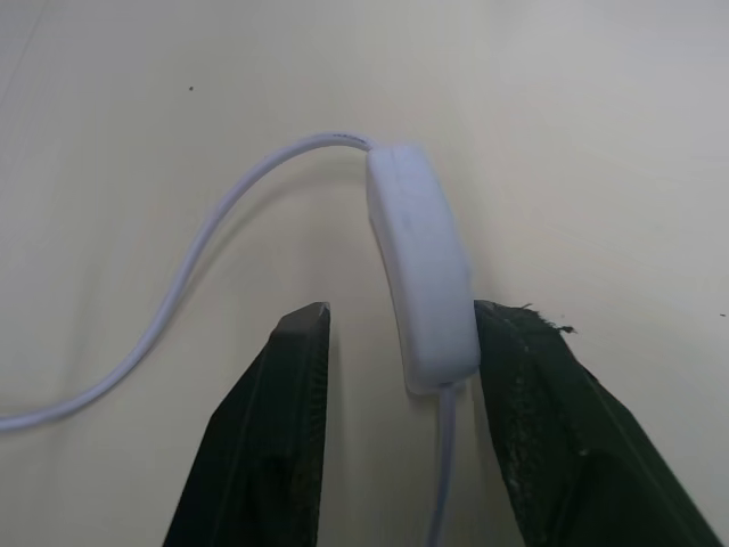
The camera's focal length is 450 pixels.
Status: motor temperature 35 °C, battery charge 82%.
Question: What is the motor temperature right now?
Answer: The motor temperature is 35 °C.

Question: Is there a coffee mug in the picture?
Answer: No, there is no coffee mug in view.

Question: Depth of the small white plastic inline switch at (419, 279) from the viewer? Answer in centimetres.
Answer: 9.0 cm

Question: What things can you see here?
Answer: White plastic piece, thin cord, dark gripper fingers, pale surface

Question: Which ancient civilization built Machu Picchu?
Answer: The Inca

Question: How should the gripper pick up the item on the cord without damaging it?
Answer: Grip the body gently, don't pull the cord

